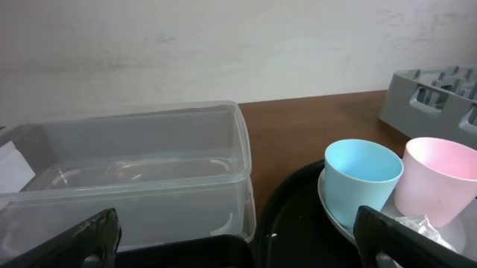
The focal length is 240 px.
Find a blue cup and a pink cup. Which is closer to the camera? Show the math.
Blue cup: at (363, 166), depth ≈ 29.9 cm
Pink cup: at (436, 187), depth ≈ 24.5 cm
Compare the depths: 24.5 < 29.9
Closer to the camera: pink cup
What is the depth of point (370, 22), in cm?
59.5
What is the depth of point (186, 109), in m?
0.379
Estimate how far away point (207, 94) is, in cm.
60.9
